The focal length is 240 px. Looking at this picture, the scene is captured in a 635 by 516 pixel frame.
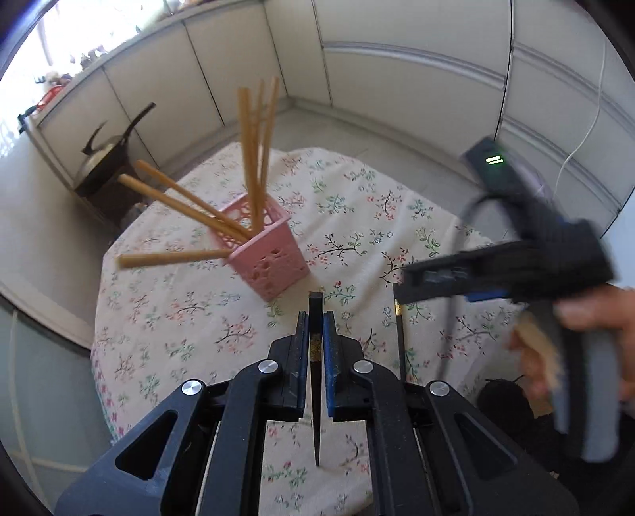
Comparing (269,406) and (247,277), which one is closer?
(269,406)

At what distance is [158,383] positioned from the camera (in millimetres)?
249

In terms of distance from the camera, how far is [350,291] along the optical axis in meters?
0.28

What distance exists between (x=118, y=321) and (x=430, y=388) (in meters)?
0.47

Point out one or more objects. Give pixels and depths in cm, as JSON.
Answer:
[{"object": "floral tablecloth", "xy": [357, 222], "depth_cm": 33.8}]

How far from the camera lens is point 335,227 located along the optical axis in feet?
1.11

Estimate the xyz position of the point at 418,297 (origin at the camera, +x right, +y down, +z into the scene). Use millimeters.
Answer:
(71, 27, 162)

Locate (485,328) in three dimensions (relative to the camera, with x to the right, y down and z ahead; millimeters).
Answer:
(192, 79, 224)

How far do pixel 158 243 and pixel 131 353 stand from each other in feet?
0.68

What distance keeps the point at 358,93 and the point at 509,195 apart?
0.94 metres

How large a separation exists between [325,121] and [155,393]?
4.052 ft

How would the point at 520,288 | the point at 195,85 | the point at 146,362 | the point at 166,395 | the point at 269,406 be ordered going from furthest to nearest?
the point at 195,85 → the point at 146,362 → the point at 166,395 → the point at 520,288 → the point at 269,406

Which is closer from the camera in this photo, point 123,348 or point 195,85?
point 123,348

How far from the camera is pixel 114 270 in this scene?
37.4 centimetres

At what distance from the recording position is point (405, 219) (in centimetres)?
32.5

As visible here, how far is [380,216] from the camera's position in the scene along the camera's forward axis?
13.29 inches

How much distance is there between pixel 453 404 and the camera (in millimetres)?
51

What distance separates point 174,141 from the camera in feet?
3.13
